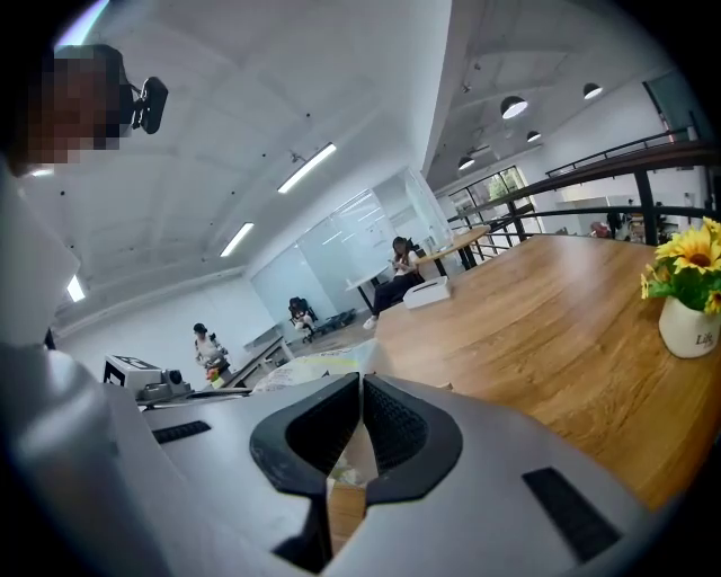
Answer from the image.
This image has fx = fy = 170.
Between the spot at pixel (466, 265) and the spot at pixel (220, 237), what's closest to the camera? spot at pixel (466, 265)
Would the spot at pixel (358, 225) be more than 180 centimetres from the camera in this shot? yes
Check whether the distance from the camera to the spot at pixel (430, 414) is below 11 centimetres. yes
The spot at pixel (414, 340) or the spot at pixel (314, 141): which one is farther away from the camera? spot at pixel (314, 141)
